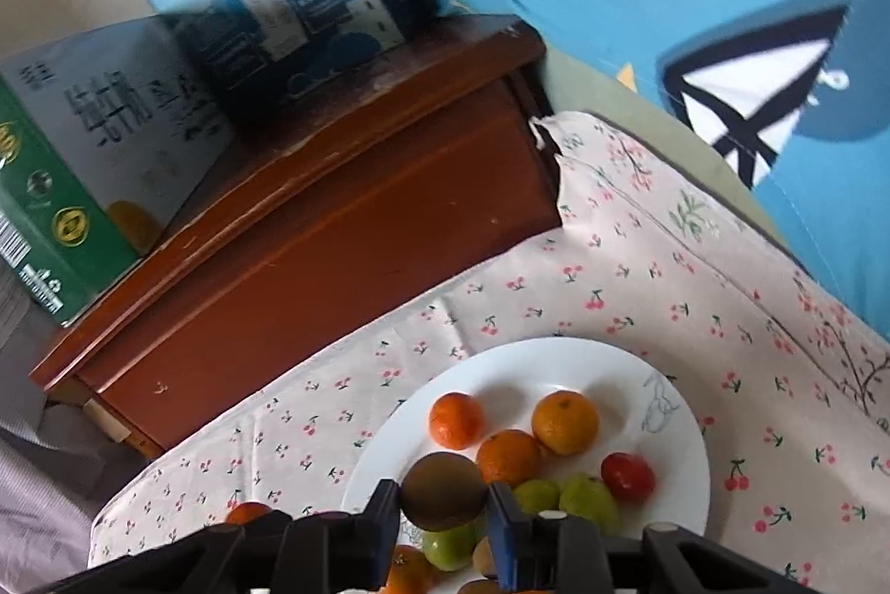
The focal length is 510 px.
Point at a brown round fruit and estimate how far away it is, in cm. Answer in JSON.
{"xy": [441, 488], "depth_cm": 13.7}
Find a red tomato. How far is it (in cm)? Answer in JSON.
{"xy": [628, 476], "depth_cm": 21.8}
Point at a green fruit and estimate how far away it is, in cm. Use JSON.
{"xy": [586, 498], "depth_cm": 21.5}
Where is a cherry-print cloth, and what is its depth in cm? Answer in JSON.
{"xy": [853, 476], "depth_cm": 17.1}
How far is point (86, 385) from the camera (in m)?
0.388
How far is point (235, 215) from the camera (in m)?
0.314
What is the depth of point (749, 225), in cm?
18.4
